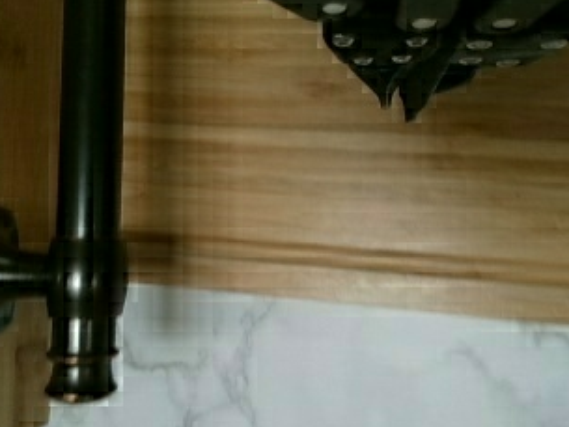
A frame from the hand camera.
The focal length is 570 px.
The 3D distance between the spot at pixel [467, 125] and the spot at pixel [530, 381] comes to 116 millimetres.
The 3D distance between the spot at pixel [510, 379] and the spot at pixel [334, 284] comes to 88 millimetres.
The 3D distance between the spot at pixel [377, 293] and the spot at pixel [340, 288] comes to 17 millimetres.
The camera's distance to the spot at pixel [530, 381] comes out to 255 millimetres.
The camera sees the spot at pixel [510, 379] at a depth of 257 millimetres.
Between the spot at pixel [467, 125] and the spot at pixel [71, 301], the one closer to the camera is the spot at pixel [71, 301].
